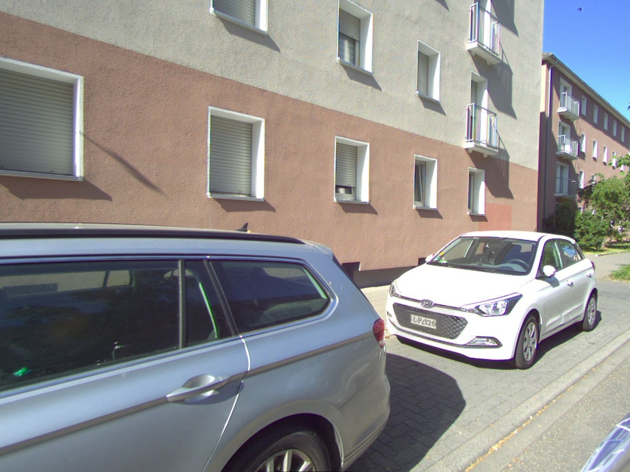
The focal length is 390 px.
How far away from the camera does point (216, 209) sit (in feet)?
20.9

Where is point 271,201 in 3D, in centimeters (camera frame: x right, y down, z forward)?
(-79, -61, 710)

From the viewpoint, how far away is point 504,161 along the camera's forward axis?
43.2ft

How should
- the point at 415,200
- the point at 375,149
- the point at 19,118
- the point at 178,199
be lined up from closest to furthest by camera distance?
the point at 19,118 < the point at 178,199 < the point at 375,149 < the point at 415,200

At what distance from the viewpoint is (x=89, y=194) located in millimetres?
5189

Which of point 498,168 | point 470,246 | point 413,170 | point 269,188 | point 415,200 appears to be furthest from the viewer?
point 498,168

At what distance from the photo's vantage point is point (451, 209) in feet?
36.6

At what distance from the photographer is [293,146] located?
740cm

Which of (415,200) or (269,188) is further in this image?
(415,200)

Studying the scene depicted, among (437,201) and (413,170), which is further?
(437,201)

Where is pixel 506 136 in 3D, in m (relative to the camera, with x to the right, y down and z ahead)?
(6.56, -3.30, 13.36)

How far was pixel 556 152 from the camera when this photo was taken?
1031 inches

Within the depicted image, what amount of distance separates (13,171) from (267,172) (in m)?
3.64

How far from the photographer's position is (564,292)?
198 inches

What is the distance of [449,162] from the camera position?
11.0 meters

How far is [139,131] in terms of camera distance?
560cm

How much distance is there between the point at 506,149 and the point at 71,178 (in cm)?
1301

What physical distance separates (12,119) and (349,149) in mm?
6040

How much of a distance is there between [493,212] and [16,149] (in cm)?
1259

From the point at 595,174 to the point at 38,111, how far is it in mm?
38167

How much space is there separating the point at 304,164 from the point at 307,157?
0.14 m

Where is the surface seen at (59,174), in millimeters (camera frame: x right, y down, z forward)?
(-3278, -762, 5015)

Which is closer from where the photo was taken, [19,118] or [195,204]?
[19,118]
